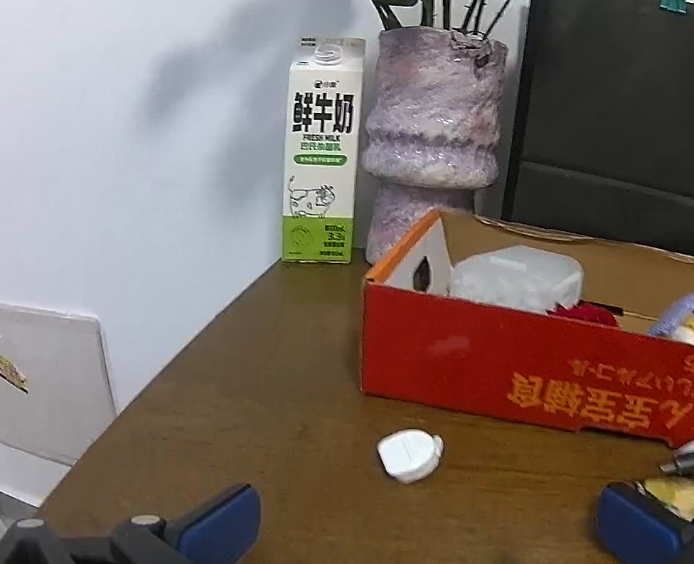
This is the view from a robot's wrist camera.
From the viewpoint of this photo, point (591,12) is 41 centimetres away.
A straight line from the small white case at (409,456) to point (301,353) would be 14 centimetres long.
Looking through the camera, the small white case at (409,456) is about 24 centimetres away.
From where the picture was taken, point (301,353) is about 37 centimetres away.
From the viewpoint of this photo, point (79,316) is 79 centimetres away.
In the real scene, point (200,358) and point (567,268) are separated by 26 centimetres, point to point.
The direct distance between point (273,67) and point (591,12) works out to 36 centimetres.
Seen from the camera, point (273,67) lies at a depth of 60 centimetres.
